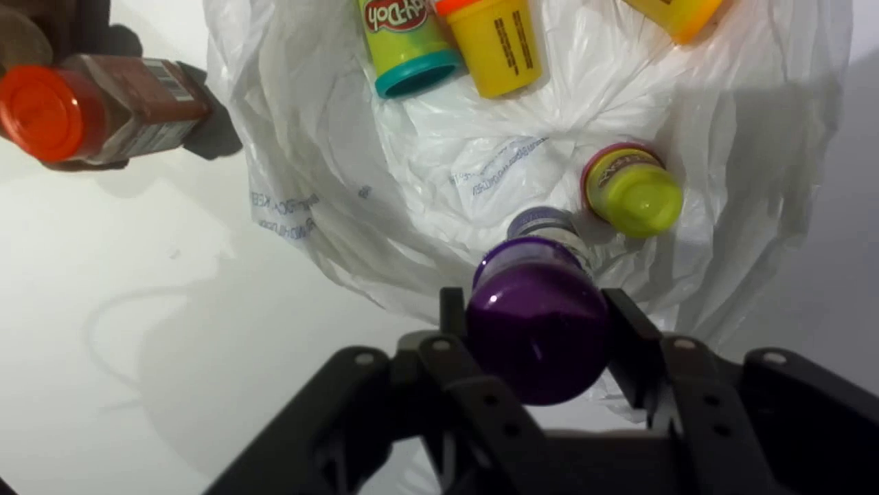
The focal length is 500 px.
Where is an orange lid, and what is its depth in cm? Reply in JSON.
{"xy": [53, 119], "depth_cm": 23.3}
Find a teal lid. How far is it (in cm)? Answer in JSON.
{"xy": [428, 69], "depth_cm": 28.4}
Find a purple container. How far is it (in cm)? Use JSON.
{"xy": [538, 318], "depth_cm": 14.3}
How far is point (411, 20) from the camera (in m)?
0.263
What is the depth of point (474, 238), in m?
0.330
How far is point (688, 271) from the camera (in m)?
0.279
